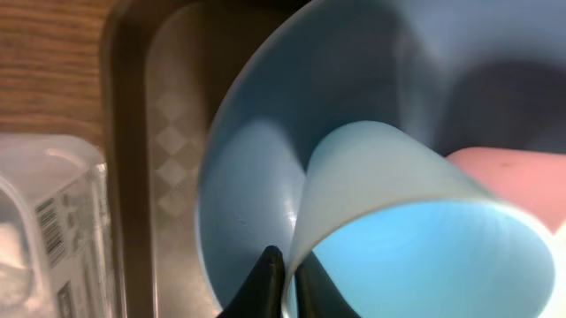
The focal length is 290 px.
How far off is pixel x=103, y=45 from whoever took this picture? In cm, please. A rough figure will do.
~14 cm
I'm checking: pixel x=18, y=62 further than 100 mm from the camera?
yes
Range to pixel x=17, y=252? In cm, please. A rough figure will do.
~14 cm
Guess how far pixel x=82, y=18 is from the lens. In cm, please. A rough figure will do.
~13 cm
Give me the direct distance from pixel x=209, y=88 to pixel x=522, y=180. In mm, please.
~171 mm
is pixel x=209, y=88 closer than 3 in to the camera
no
